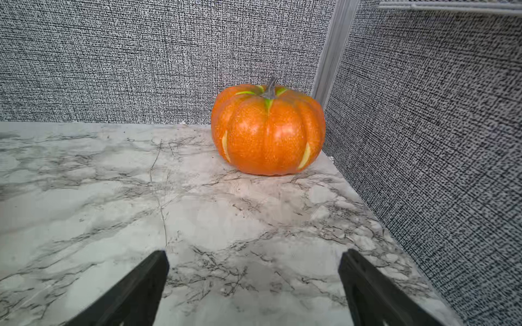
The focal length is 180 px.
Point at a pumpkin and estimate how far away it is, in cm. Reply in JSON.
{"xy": [267, 121], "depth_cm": 27.4}
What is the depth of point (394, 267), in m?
0.241
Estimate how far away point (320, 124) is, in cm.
29.9
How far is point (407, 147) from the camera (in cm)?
29.9
